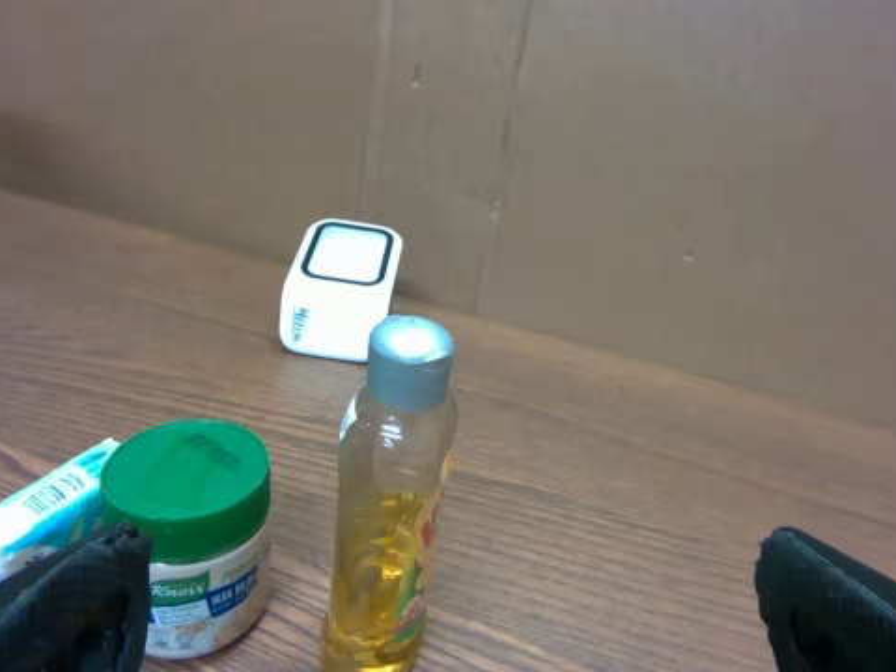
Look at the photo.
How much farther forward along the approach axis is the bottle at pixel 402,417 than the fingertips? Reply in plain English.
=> The approach depth from the fingertips to the bottle at pixel 402,417 is about 113 millimetres.
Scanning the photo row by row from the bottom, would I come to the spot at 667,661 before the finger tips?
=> Yes.
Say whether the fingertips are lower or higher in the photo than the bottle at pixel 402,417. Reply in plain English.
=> In the photo, the fingertips appear lower than the bottle at pixel 402,417.
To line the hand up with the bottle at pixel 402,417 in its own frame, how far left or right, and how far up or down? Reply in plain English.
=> Aligning the claw with the bottle at pixel 402,417 in the tool frame takes 24 millimetres left and 46 millimetres down.
